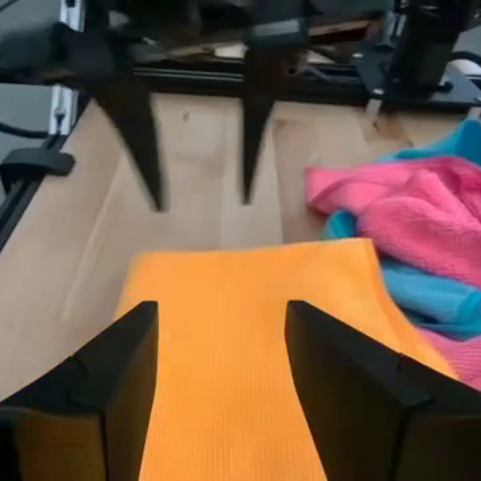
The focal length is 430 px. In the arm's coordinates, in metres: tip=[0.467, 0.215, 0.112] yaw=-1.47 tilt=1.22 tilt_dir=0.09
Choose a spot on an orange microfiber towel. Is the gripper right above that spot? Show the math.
Orange microfiber towel: at (227, 433)
Going straight down, the gripper lands at: (210, 472)
Gap right in the image ~ 0.008 m
Gap up in the image ~ 0.015 m
Image right, in the arm's axes = (cos(yaw), sin(yaw)) = (cos(-1.47), sin(-1.47)) = (0.101, -0.995)
Image up, in the arm's axes = (-sin(yaw), cos(yaw)) = (0.995, 0.101)
Move = gap right * image right + gap up * image up = 0.008 * (0.101, -0.995) + 0.015 * (0.995, 0.101) = (0.016, -0.006) m
New position = tip + move = (0.467, 0.215) + (0.016, -0.006) = (0.483, 0.209) m
Distance to move = sqrt(0.016**2 + (-0.006)**2) = 0.017 m
Lined up (within 0.02 m)? 0.017 < 0.02, so yes
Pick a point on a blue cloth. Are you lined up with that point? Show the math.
Blue cloth: at (450, 307)
Going straight down, the gripper lands at: (210, 472)
Gap right in the image ~ 0.130 m
Gap up in the image ~ 0.078 m
Image right, in the arm's axes = (cos(yaw), sin(yaw)) = (cos(-1.47), sin(-1.47)) = (0.101, -0.995)
Image up, in the arm's axes = (-sin(yaw), cos(yaw)) = (0.995, 0.101)
Move = gap right * image right + gap up * image up = 0.130 * (0.101, -0.995) + 0.078 * (0.995, 0.101) = (0.091, -0.121) m
New position = tip + move = (0.467, 0.215) + (0.091, -0.121) = (0.558, 0.094) m
Distance to move = sqrt(0.091**2 + (-0.121)**2) = 0.151 m
Lined up (within 0.02 m)? 0.151 >= 0.02, so no
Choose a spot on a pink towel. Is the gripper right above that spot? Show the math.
Pink towel: at (436, 213)
Going straight down, the gripper lands at: (210, 472)
Gap right in the image ~ 0.144 m
Gap up in the image ~ 0.143 m
Image right, in the arm's axes = (cos(yaw), sin(yaw)) = (cos(-1.47), sin(-1.47)) = (0.101, -0.995)
Image up, in the arm's axes = (-sin(yaw), cos(yaw)) = (0.995, 0.101)
Move = gap right * image right + gap up * image up = 0.144 * (0.101, -0.995) + 0.143 * (0.995, 0.101) = (0.157, -0.129) m
New position = tip + move = (0.467, 0.215) + (0.157, -0.129) = (0.624, 0.086) m
Distance to move = sqrt(0.157**2 + (-0.129)**2) = 0.203 m
Lined up (within 0.02 m)? 0.203 >= 0.02, so no
